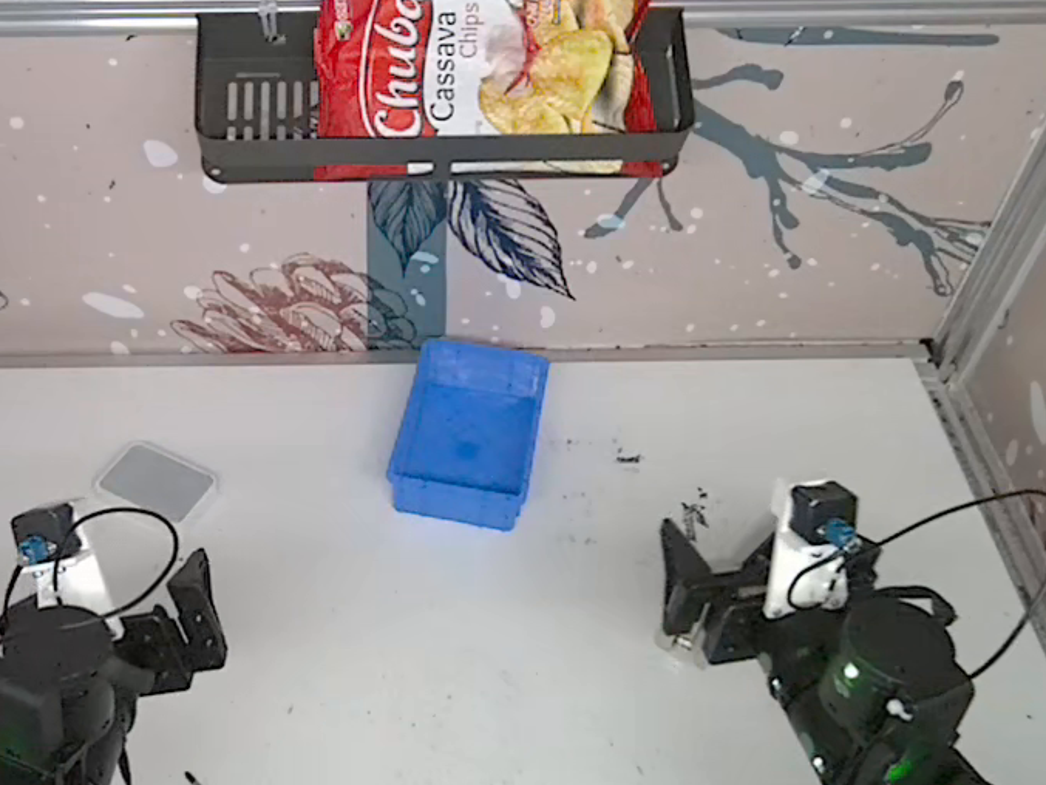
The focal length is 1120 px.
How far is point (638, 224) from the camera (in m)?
1.17
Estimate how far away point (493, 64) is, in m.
0.89
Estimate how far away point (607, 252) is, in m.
1.20
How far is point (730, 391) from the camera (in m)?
1.25
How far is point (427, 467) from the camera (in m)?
1.13
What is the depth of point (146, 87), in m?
1.02
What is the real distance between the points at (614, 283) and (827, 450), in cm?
28.1
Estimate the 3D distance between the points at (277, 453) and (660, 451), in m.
0.39
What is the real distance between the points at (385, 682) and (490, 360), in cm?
38.3
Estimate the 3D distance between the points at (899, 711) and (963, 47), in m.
0.69
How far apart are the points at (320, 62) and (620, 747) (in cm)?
61.8
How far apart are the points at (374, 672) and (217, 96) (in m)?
0.51
